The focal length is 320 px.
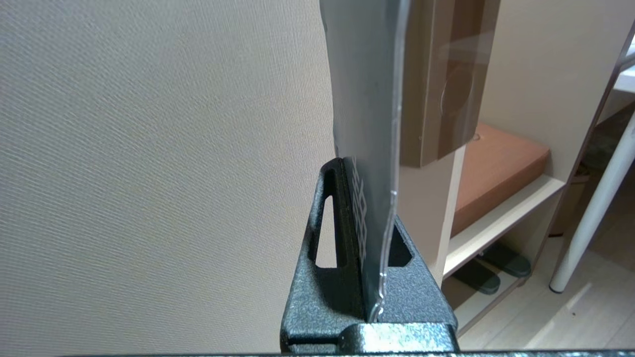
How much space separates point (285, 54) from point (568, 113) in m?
0.893

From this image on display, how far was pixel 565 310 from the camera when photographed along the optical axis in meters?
1.020

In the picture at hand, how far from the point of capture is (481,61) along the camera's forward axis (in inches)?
9.16

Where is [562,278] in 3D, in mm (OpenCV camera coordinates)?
(781, 289, 1030)

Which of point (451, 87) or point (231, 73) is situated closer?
point (231, 73)

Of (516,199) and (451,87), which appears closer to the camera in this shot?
(451,87)

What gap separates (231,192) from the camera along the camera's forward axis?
197 millimetres

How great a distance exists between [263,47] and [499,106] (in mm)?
953

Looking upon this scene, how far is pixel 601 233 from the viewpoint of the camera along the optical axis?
122.4 centimetres

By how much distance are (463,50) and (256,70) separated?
0.462ft

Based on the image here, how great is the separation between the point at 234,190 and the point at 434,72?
0.146m

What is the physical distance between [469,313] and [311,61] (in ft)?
3.412

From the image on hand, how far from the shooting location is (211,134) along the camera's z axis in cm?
17.8

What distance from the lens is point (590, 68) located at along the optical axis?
0.710 m

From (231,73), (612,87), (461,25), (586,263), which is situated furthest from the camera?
(586,263)

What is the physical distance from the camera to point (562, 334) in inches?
37.96

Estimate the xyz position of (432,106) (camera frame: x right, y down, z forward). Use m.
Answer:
(0.078, -0.056, 0.220)

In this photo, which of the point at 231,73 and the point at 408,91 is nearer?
the point at 231,73

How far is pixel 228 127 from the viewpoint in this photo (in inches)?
6.83

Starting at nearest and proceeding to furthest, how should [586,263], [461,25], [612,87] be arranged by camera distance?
[461,25] < [612,87] < [586,263]

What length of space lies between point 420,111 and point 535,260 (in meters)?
1.094

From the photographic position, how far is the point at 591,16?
66.9cm

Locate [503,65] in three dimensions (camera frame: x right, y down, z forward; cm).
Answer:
(49.7, -33.2, 86.0)
